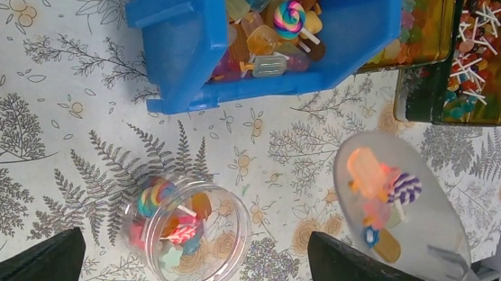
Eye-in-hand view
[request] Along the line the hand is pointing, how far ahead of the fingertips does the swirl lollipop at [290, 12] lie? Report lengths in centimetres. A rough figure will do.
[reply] 20
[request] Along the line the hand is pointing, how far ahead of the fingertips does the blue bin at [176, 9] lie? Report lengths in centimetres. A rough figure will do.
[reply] 12
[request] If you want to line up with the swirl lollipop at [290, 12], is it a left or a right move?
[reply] right
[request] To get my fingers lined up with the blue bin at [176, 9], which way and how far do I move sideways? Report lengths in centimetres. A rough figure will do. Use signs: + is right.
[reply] -1
